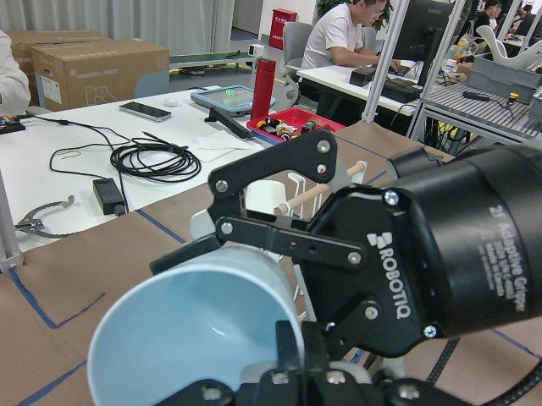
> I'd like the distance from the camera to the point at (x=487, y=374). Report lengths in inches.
Approximately 22.1 in.
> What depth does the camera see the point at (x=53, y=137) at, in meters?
Maybe 1.080 m.
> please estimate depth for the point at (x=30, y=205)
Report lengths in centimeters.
Roughly 81.7 cm.
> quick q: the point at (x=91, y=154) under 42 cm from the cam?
no
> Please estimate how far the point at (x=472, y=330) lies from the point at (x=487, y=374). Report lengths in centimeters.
Estimated: 50.2 cm.
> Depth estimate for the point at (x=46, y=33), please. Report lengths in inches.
114.4 in.
